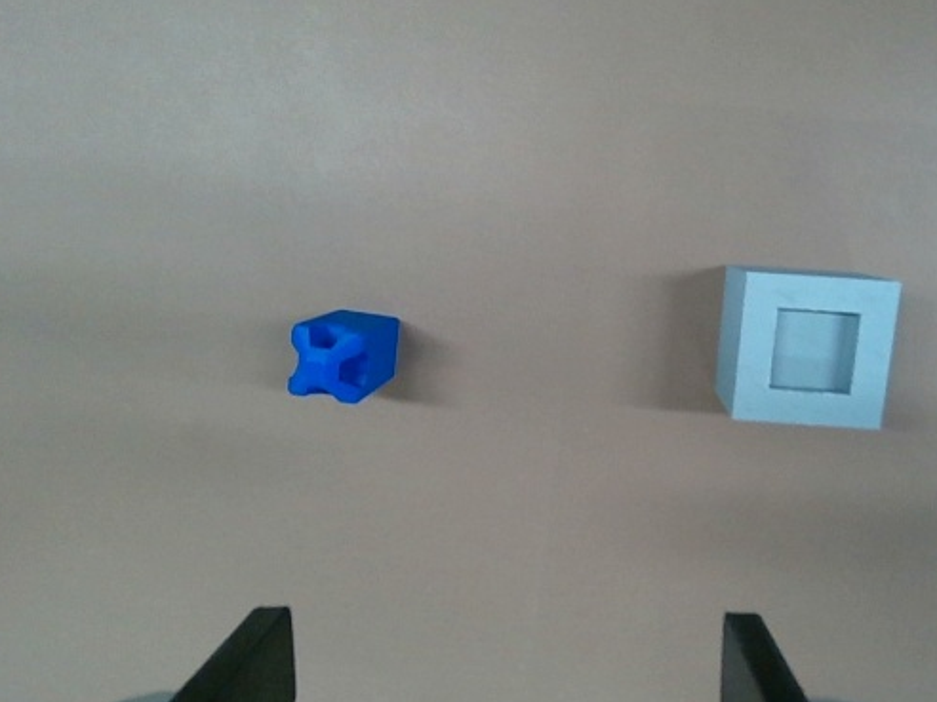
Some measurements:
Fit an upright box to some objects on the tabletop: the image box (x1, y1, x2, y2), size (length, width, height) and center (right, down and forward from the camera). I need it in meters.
blue plastic block: [288, 310, 400, 403]; [0.051, 0.049, 0.090]; [-0.076, -0.001, 0.497] m

